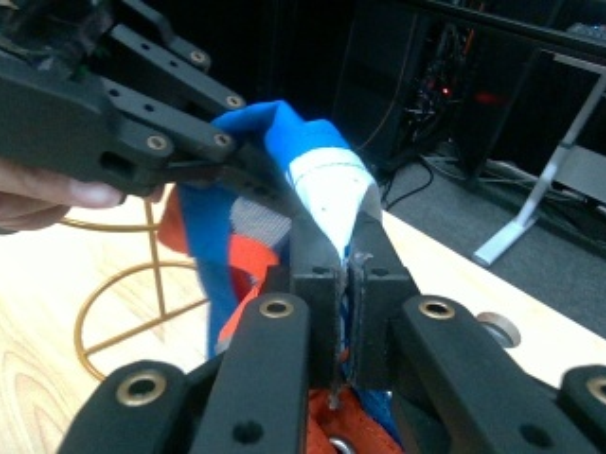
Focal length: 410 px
Measure how far the spot at [319, 379] and the spot at [597, 324] are from each other. Answer in feet.
=> I get 5.3 feet.
From this vantage point, how far off is the spot at [319, 379] (feet)?
=> I'd say 0.3 feet.
The spot at [461, 188] to the spot at [521, 173], how far (feet)?
=> ~1.1 feet
Quick one: how much further out is the spot at [597, 324] than the spot at [584, 356] (feet)?
=> Roughly 3.0 feet farther from the camera.
Depth ordering question: the spot at [461, 188] in front of the spot at [580, 267] relative to the camera? Reply YES or NO.
=> NO
Estimate how far the spot at [580, 267] lies from the spot at [445, 243] in the physical scene. Answer in feet.
=> approx 1.7 feet
Figure out whether the spot at [445, 243] or the spot at [521, 173] is nearer the camera.
=> the spot at [445, 243]
